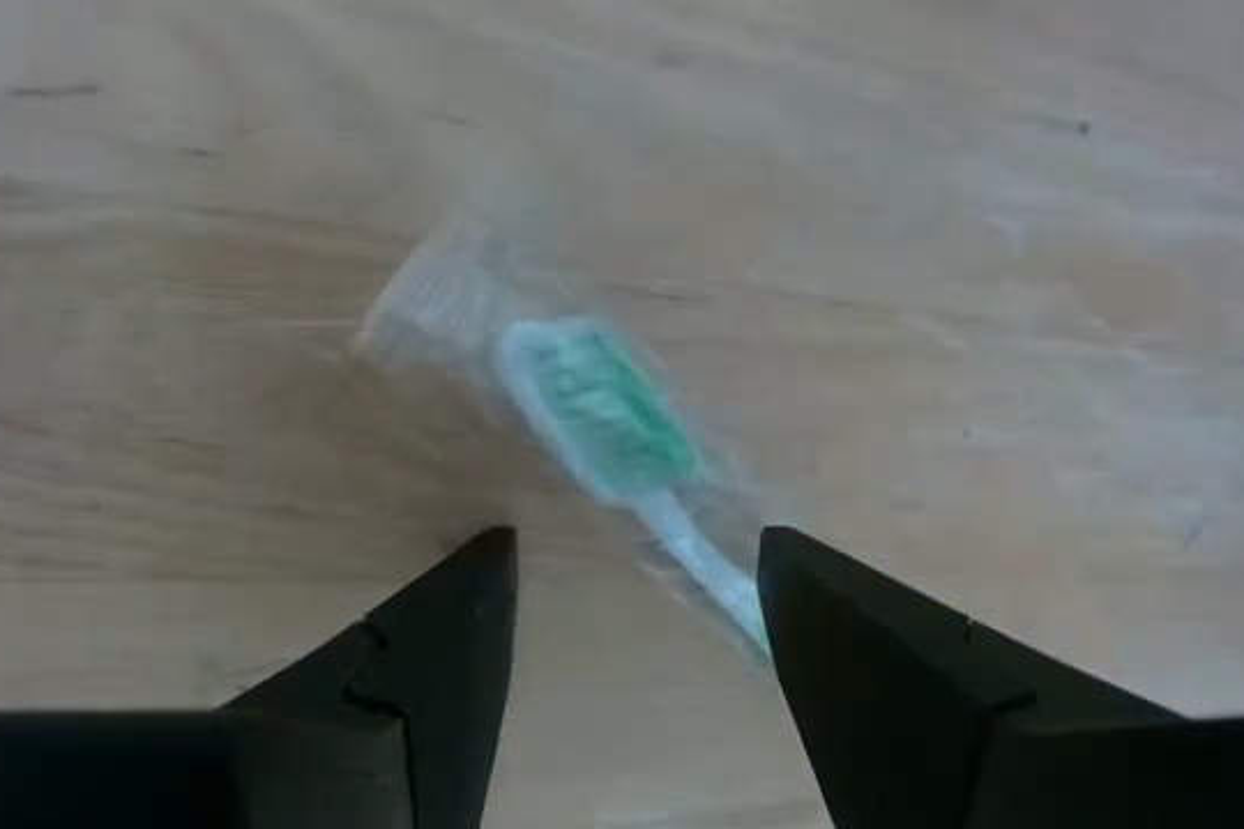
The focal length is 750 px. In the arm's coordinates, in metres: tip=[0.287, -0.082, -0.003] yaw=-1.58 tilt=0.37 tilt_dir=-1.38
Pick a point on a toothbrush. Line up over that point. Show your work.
Toothbrush: at (595, 411)
Spot straight below the gripper: (612, 533)
Gap right in the image ≈ -0.003 m
Gap up in the image ≈ 0.021 m
Image right, in the arm's axes = (cos(yaw), sin(yaw)) = (cos(-1.58), sin(-1.58)) = (-0.009, -1.000)
Image up, in the arm's axes = (-sin(yaw), cos(yaw)) = (1.000, -0.009)
Move = gap right × image right + gap up × image up = -0.003 × (-0.009, -1.000) + 0.021 × (1.000, -0.009) = (0.021, 0.003) m
Goal = tip + move = (0.287, -0.082) + (0.021, 0.003) = (0.308, -0.079) m
Distance to move = √(0.021² + 0.003²) = 0.021 m
Lined up before moving (within 0.02 m)? 0.021 ≥ 0.02, so no
